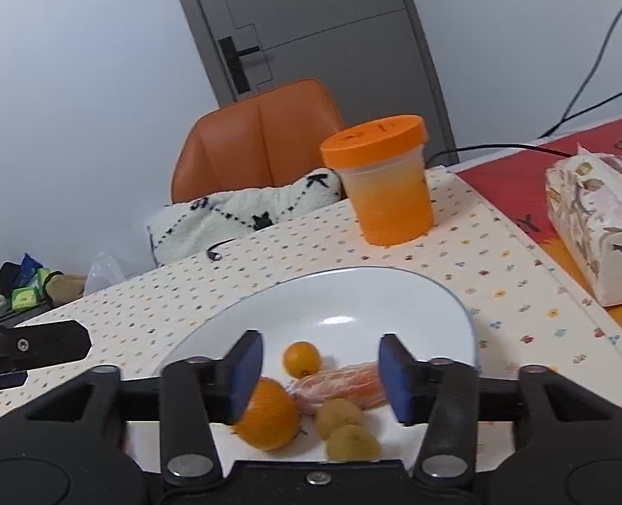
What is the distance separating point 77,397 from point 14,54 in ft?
6.693

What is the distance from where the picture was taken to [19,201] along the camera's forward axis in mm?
1674

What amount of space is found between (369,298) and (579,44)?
85.1 cm

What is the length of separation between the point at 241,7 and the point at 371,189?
4.752ft

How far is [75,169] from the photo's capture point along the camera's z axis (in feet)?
5.445

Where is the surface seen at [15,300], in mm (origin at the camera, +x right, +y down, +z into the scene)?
(-1328, 227, 1620)

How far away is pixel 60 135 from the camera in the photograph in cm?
159.5

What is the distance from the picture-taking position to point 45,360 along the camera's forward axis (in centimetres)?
15.5

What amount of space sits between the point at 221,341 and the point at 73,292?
1.690m

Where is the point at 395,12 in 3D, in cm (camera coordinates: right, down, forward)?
(33.8, -96.7, 153.8)

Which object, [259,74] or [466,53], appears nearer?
[466,53]

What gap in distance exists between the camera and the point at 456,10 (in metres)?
1.212

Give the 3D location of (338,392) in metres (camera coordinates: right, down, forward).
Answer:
(0.015, 0.075, 0.226)

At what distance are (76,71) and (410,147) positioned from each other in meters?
1.690

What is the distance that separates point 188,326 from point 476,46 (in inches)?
49.69

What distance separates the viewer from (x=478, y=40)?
1.173m

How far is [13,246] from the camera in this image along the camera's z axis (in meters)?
1.751

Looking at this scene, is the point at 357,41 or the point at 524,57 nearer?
the point at 524,57

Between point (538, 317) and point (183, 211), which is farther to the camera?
point (183, 211)

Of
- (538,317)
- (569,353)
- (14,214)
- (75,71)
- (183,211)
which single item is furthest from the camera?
(14,214)

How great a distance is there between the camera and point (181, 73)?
1570 mm

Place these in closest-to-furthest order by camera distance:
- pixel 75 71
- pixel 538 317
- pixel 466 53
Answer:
pixel 538 317 → pixel 466 53 → pixel 75 71

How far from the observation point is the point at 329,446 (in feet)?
0.638
